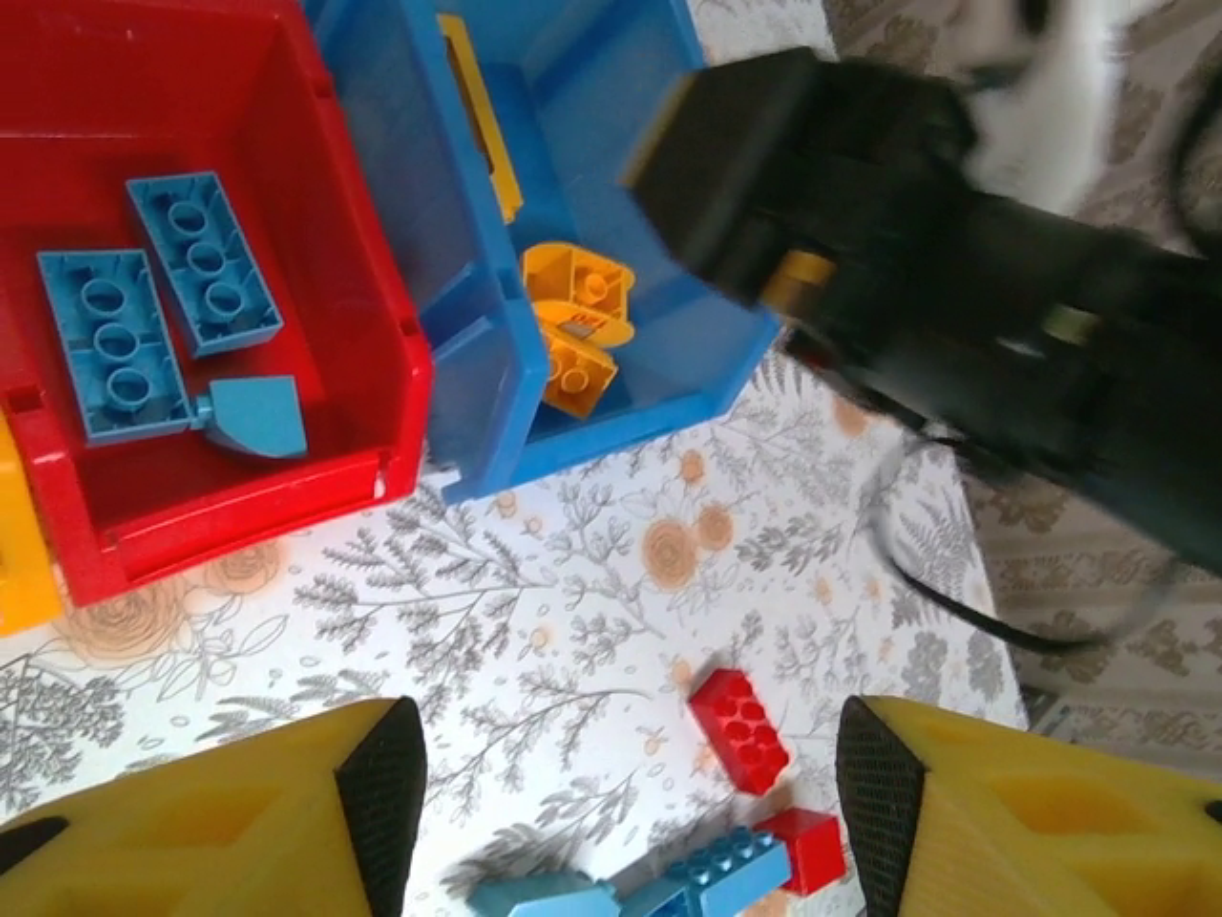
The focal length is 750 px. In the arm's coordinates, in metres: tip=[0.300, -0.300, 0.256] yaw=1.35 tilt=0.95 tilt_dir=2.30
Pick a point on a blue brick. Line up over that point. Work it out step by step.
Blue brick: at (707, 875)
Spot straight below the gripper: (227, 693)
Gap right in the picture ≈ 0.217 m
Gap up in the picture ≈ -0.092 m
Picture right, in the arm's axes = (cos(yaw), sin(yaw)) = (cos(1.35), sin(1.35)) = (0.219, 0.976)
Picture up, in the arm's axes = (-sin(yaw), cos(yaw)) = (-0.976, 0.219)
Move = gap right × picture right + gap up × picture up = 0.217 × (0.219, 0.976) + (-0.092) × (-0.976, 0.219) = (0.137, 0.192) m
Goal = tip + move = (0.300, -0.300) + (0.137, 0.192) = (0.437, -0.108) m
Length of the move = √(0.137² + 0.192²) = 0.236 m
Lined up before the move (within 0.02 m)? 0.236 ≥ 0.02, so no
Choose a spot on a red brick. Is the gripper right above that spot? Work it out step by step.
Red brick: at (736, 730)
Spot straight below the gripper: (227, 693)
Gap right in the picture ≈ 0.250 m
Gap up in the picture ≈ -0.027 m
Picture right, in the arm's axes = (cos(yaw), sin(yaw)) = (cos(1.35), sin(1.35)) = (0.219, 0.976)
Picture up, in the arm's axes = (-sin(yaw), cos(yaw)) = (-0.976, 0.219)
Move = gap right × picture right + gap up × picture up = 0.250 × (0.219, 0.976) + (-0.027) × (-0.976, 0.219) = (0.081, 0.238) m
Goal = tip + move = (0.300, -0.300) + (0.081, 0.238) = (0.381, -0.062) m
Length of the move = √(0.081² + 0.238²) = 0.251 m
Lined up (within 0.02 m)? 0.251 ≥ 0.02, so no
